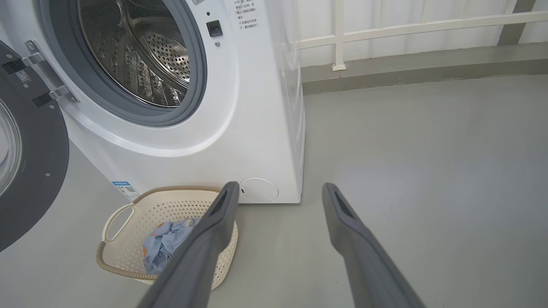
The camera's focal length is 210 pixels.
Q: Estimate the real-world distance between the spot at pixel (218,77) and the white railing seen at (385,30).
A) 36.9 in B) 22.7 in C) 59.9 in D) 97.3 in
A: A
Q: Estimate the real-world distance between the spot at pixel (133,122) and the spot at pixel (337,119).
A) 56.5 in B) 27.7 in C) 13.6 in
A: B
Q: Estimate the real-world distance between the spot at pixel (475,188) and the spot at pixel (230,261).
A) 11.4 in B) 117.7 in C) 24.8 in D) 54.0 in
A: C
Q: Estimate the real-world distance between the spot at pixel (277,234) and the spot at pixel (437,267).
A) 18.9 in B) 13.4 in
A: B
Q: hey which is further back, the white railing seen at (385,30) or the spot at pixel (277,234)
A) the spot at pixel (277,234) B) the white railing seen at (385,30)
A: B
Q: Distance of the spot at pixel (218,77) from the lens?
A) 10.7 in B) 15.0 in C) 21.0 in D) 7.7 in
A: B
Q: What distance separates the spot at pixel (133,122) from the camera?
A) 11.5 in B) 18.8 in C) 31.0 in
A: B
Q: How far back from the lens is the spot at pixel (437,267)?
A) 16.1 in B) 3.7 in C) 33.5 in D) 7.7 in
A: A
